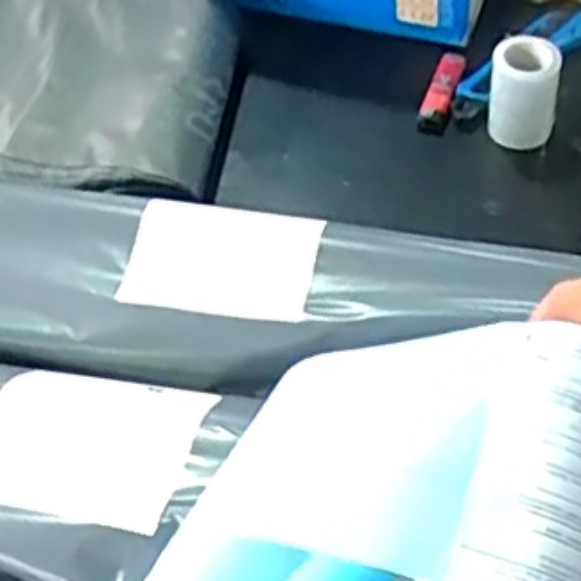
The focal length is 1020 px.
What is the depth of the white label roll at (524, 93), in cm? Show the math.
Edges: (530, 35), (515, 152)
Physical size ~ 8.8 cm
Size in pixels = sqrt((530 - 515)**2 + (152 - 35)**2) = 118 px
Distance from the camera = focal length * physical size / size in pixels = 1020 * 8.8 / 118 = 76.1 cm
